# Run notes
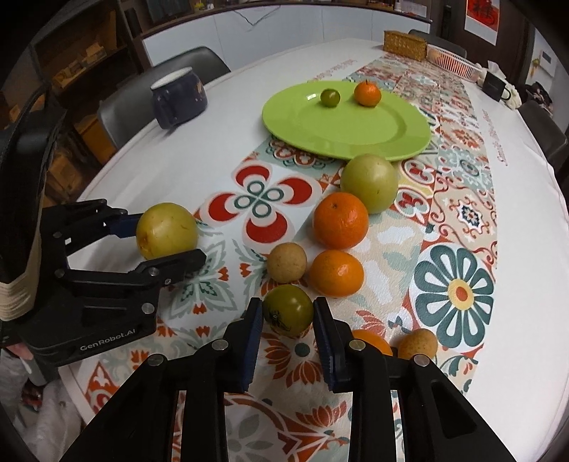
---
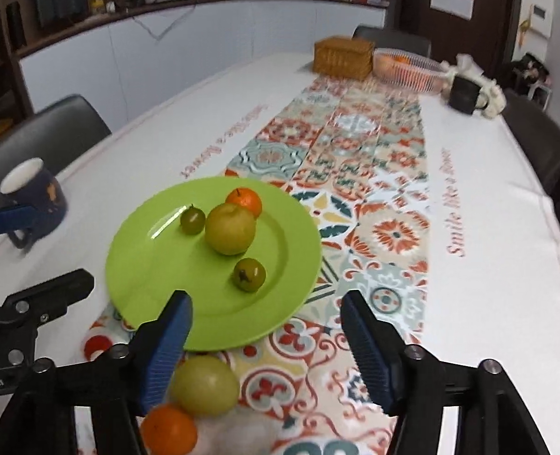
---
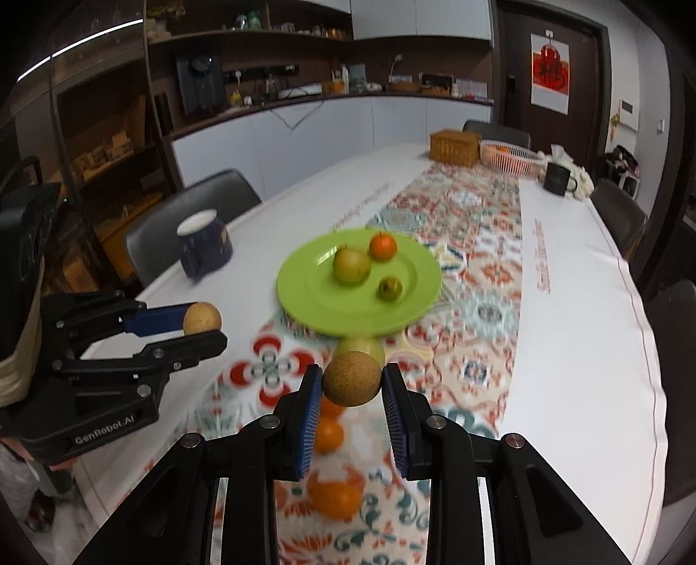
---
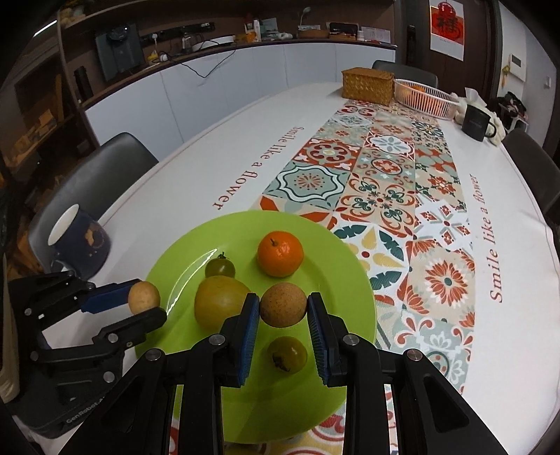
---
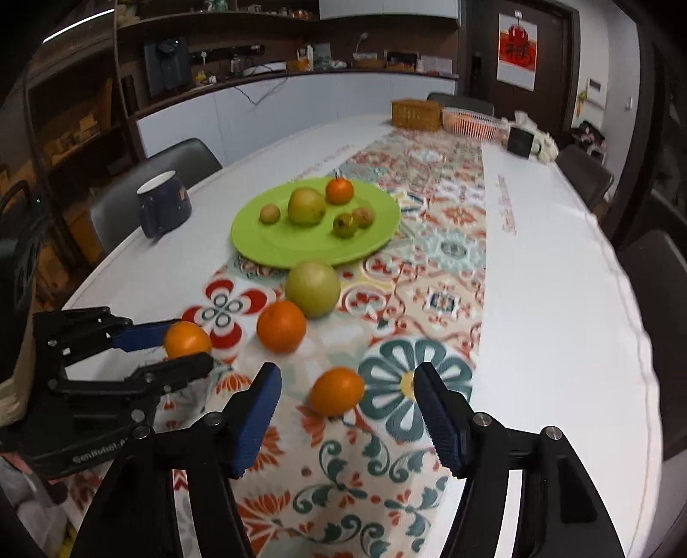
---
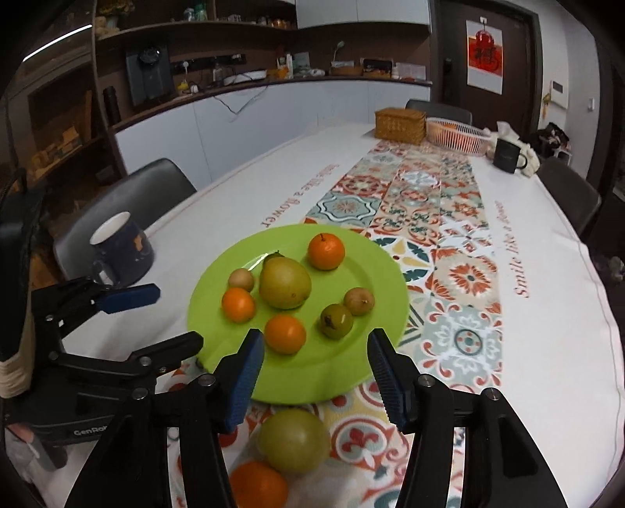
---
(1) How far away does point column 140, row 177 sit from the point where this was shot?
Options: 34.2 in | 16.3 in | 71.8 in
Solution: 16.3 in
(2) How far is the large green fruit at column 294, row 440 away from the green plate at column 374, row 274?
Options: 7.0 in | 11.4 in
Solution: 7.0 in
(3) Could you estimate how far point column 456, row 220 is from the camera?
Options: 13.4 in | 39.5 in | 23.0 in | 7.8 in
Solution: 13.4 in
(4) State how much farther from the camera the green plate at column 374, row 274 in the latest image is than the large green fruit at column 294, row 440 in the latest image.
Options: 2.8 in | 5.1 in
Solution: 5.1 in
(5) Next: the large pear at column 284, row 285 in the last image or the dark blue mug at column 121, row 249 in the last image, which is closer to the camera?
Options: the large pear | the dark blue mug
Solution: the large pear
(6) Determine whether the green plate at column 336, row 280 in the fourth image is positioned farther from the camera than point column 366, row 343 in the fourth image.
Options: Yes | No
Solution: Yes
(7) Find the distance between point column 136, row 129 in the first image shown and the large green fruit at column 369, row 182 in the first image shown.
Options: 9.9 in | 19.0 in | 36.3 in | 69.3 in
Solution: 19.0 in
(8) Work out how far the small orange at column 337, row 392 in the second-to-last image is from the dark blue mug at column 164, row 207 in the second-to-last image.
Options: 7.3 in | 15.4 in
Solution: 15.4 in
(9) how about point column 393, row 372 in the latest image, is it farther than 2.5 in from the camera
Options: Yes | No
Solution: Yes
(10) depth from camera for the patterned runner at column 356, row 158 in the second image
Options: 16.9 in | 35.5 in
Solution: 16.9 in
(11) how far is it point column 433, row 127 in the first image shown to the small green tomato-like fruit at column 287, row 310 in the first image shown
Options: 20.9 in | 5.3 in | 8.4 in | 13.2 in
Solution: 13.2 in
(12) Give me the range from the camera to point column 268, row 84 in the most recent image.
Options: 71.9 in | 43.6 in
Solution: 43.6 in
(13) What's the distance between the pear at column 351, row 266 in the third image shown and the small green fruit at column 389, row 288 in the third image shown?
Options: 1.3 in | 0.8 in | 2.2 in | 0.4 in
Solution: 2.2 in
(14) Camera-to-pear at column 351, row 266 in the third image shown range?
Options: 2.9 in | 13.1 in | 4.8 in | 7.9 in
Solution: 13.1 in
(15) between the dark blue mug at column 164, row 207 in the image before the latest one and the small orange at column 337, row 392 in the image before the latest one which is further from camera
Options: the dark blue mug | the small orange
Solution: the dark blue mug
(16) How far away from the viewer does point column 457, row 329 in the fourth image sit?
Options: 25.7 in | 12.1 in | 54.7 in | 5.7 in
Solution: 5.7 in
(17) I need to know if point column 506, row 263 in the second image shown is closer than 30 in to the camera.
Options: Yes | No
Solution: Yes
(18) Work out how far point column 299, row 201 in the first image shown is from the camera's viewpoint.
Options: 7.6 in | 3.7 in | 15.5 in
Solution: 7.6 in
